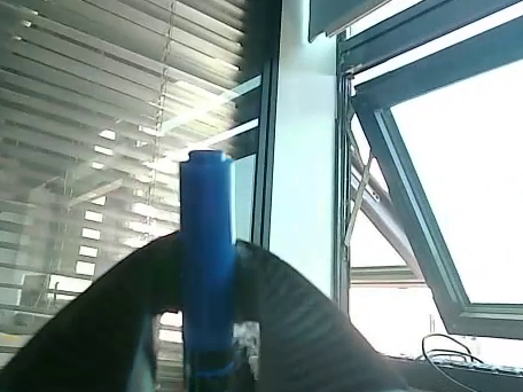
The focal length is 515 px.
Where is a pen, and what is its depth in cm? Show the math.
Location: (206, 242)
Endpoints: (184, 287), (232, 286)
Apparent size = √((232 − 184)² + (287 − 286)²) = 48 px
Physical size ≈ 1.1 cm
Distance from the camera = focal length × physical size ÷ apparent size = 515 × 1.1 ÷ 48 = 11.8 cm
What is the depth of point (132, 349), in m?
0.093
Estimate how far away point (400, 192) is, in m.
0.965
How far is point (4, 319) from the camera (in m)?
0.586
